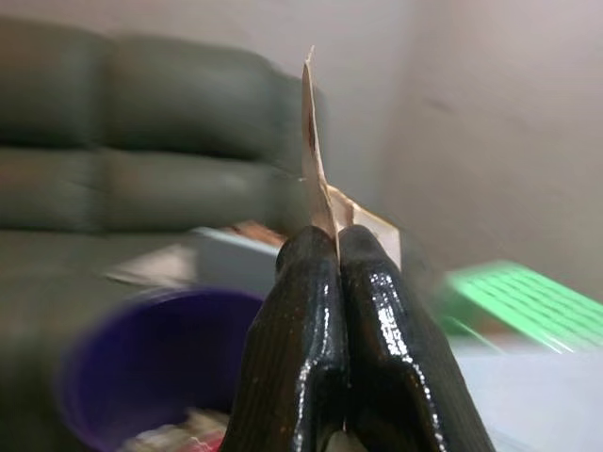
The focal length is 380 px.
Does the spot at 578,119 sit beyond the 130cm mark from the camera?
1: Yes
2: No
2
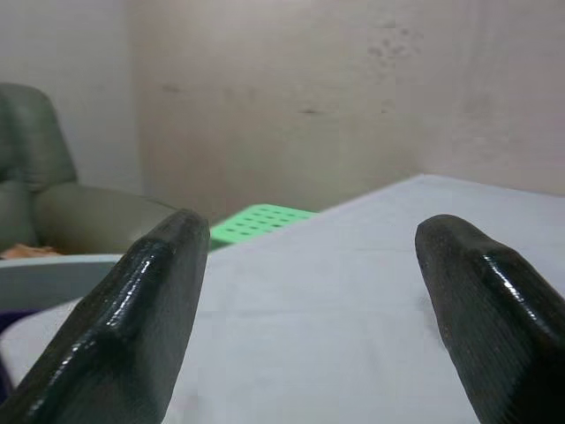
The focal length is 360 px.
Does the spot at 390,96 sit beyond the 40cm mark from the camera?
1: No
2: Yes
2
